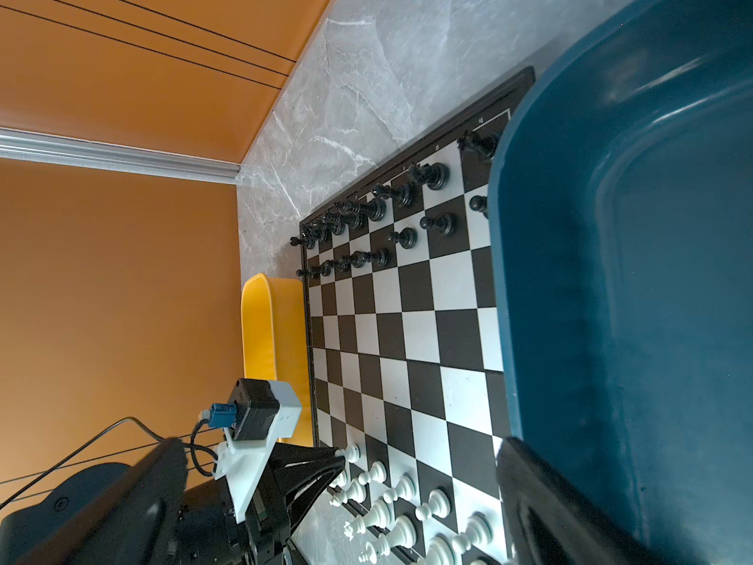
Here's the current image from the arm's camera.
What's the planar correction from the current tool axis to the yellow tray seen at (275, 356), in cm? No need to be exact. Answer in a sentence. The in-plane displacement from the gripper axis to the yellow tray seen at (275, 356) amounts to 8 cm to the left and 18 cm down.
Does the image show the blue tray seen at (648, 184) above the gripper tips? Yes.
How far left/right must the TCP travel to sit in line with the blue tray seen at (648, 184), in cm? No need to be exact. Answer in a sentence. The lateral move that lines the hand up with the blue tray seen at (648, 184) is 14 cm to the right.
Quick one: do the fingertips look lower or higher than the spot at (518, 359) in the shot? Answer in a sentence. The fingertips are lower in the shot.
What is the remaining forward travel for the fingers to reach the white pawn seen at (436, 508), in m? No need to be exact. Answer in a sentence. Measured along the approach axis, the fingertips are short of the white pawn seen at (436, 508) by 0.07 m.
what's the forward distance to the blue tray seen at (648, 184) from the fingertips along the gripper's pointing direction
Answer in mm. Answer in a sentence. For the fingertips to be even with the blue tray seen at (648, 184), the arm must advance 82 mm.
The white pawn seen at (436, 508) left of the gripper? no
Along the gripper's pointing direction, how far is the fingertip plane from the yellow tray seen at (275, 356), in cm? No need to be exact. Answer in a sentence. Only counting the approach direction, the yellow tray seen at (275, 356) is forward of the fingertip plane by 25 cm.
